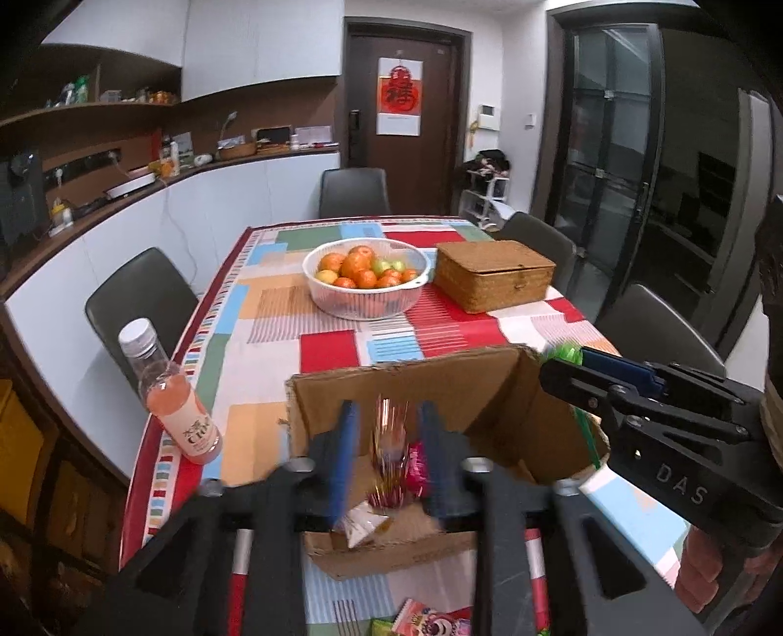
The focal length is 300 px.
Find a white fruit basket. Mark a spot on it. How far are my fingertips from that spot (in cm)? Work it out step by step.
Where the fingertips would meet: at (387, 411), depth ~ 13.1 cm
White fruit basket: at (338, 301), depth ~ 53.6 cm
Ahead = object depth - fingertip depth = 53.6 - 13.1 = 40.5 cm
Right of the fingertips ~ -8.9 cm
Down from the fingertips ~ -9.1 cm
Total distance = sqrt(ahead**2 + right**2 + down**2) = sqrt(40.5**2 + (-8.9)**2 + (-9.1)**2) = 42.5 cm
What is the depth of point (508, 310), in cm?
60.8
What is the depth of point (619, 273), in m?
1.23
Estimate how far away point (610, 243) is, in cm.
127.8
